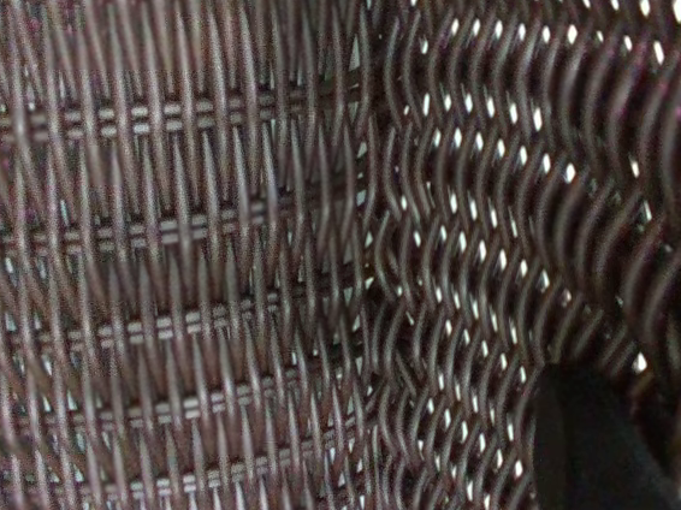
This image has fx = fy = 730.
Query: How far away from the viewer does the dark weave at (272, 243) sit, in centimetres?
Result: Roughly 19.0 centimetres from the viewpoint.
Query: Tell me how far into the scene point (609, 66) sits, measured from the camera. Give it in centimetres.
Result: Point (609, 66) sits about 11.6 centimetres away.
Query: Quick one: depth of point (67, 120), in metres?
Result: About 0.173 metres.
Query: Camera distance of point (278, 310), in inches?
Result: About 7.7 inches.
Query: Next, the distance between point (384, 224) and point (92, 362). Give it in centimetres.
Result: Somewhere around 8.3 centimetres.
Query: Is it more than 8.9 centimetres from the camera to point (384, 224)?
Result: Yep.
